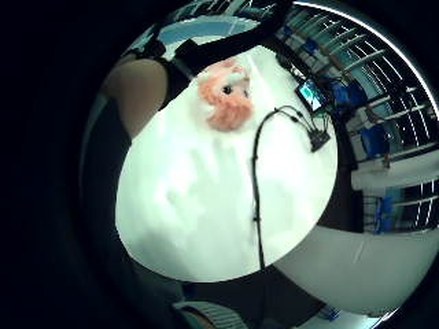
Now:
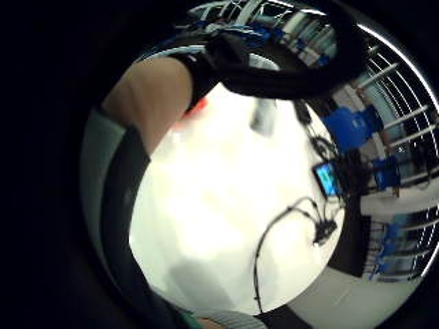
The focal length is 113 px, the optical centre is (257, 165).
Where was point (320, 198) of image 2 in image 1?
[305, 111]
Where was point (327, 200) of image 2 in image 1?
[310, 117]
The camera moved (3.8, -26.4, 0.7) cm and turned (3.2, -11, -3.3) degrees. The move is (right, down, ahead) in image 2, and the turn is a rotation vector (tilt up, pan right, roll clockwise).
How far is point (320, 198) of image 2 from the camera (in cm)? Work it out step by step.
Match in image 1: (305, 111)
Lens distortion: too large to triangulate
Depth by eye ≈ 31.9 cm
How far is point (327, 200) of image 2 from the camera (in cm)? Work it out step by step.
Match in image 1: (310, 117)
Lens distortion: too large to triangulate
Depth by eye ≈ 32.0 cm
